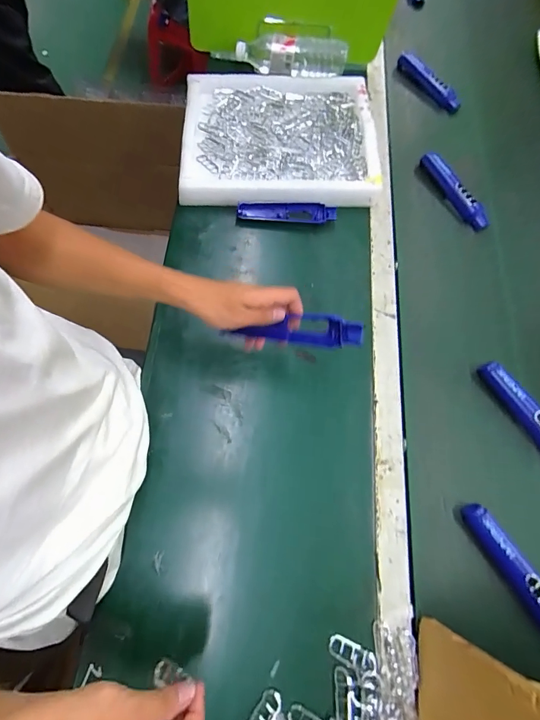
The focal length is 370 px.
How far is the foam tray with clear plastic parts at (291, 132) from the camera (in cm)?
69.7
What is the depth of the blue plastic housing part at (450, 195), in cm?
68.3
